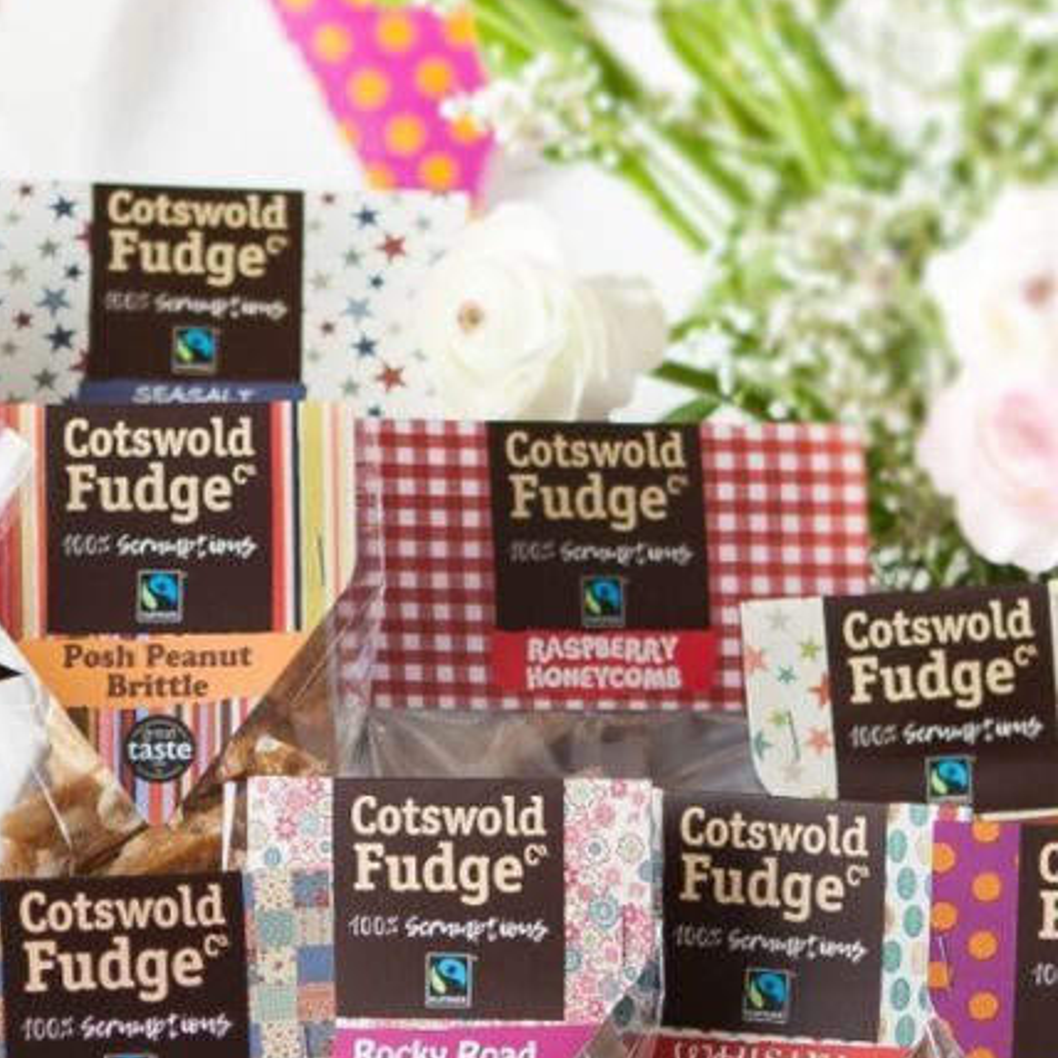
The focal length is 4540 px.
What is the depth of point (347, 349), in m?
1.233
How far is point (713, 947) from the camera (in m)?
1.097
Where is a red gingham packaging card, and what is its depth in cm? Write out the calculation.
Location: (599, 554)
Edge pixels: (386, 587), (866, 522)
Size in pixels = sqrt((866 - 386)**2 + (587 - 522)**2) = 484 px
Real size ~ 12.5 cm
Depth = focal length * real size / size in pixels = 4540 * 12.5 / 484 = 117.3 cm
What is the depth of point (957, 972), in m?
1.081
